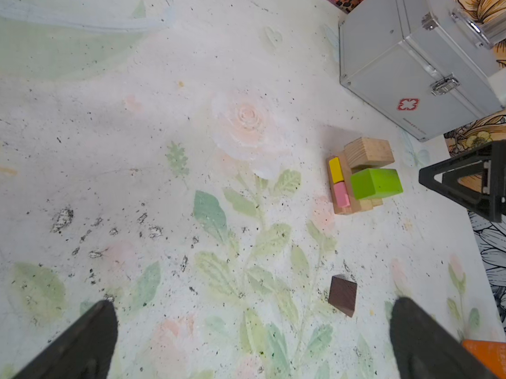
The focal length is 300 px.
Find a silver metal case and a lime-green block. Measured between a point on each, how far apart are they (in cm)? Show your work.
Silver metal case: at (417, 58), depth ~ 45.5 cm
Lime-green block: at (376, 183), depth ~ 34.6 cm
Difference in the image plane ~ 19.8 cm
Depth difference = 45.5 - 34.6 = 10.9 cm
Distance = sqrt(difference in the image plane**2 + depth difference**2) = sqrt(19.8**2 + 10.9**2) = 22.6 cm
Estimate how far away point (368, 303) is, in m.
0.38
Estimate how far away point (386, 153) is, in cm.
38.4
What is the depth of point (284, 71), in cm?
44.3
